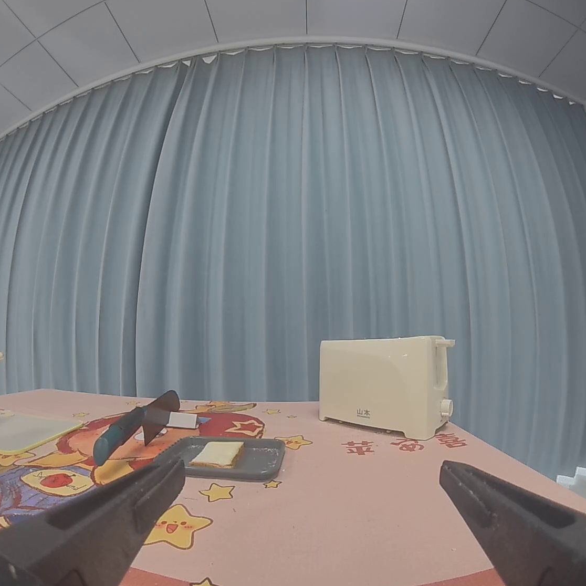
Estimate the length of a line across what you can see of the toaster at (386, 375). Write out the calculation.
Actual span ≈ 15.0 cm
Endpoints: (385, 429), (387, 338)
Span in the image = √((387 - 385)² + (429 - 338)²) = 91 px
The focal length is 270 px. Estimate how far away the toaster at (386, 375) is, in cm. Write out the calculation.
Distance from the camera = focal length · actual span / span in the image = 270 · 15.0 / 91 = 44.5 cm
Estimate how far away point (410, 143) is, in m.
1.272
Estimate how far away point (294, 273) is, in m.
1.232
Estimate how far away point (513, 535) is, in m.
0.055
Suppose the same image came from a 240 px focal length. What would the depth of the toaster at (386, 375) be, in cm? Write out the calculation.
Distance from the camera = focal length · actual span / span in the image = 240 · 15.0 / 91 = 39.6 cm
